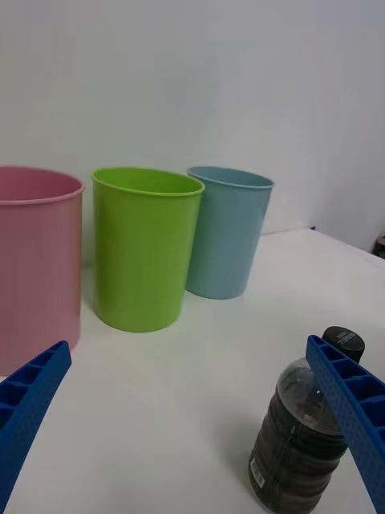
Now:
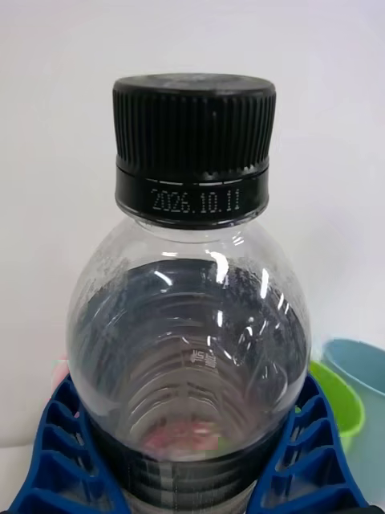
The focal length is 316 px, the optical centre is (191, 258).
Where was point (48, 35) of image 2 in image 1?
out of view
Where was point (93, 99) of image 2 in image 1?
out of view
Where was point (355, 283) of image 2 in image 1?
[217, 120]
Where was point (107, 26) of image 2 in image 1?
out of view
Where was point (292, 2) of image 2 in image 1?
out of view
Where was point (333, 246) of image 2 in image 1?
[189, 81]
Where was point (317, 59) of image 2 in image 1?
out of view
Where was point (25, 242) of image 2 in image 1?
out of view
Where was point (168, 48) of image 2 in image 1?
out of view
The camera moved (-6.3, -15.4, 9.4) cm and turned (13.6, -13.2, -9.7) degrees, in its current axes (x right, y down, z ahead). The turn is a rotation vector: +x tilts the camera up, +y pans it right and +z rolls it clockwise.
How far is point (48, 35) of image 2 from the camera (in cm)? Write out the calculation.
Match in image 1: out of view, so can't triangulate
Depth by eye ≈ 35.8 cm
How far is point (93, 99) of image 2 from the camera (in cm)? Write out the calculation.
Match in image 1: out of view, so can't triangulate
Depth by eye ≈ 39.0 cm
